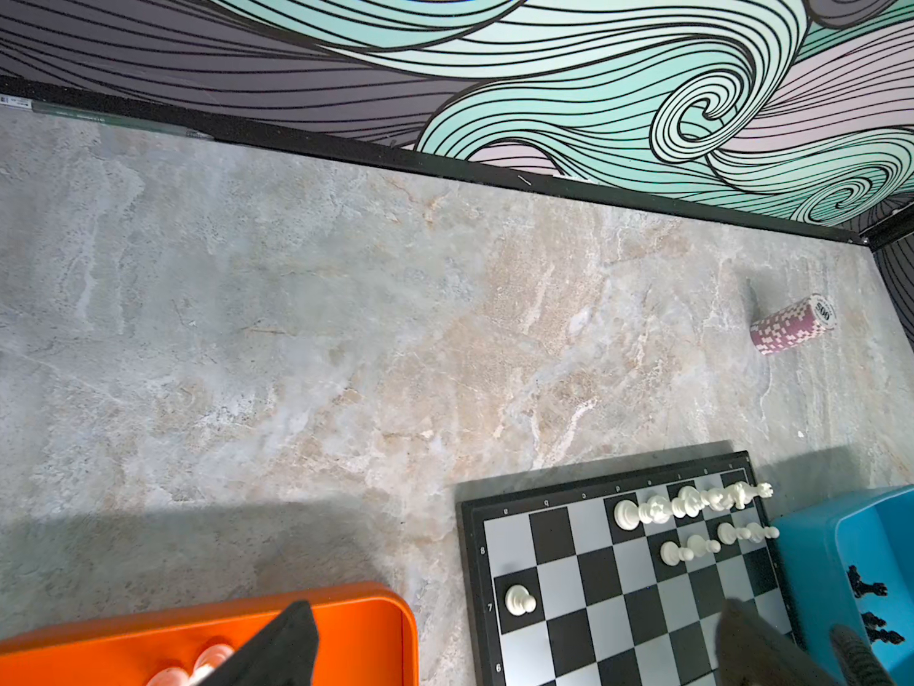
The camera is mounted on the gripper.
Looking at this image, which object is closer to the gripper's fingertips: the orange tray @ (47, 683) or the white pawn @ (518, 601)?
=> The white pawn
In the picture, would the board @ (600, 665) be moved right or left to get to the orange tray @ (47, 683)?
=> Left
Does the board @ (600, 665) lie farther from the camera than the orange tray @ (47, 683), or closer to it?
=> Farther
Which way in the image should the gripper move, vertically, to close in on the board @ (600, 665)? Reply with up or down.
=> Down
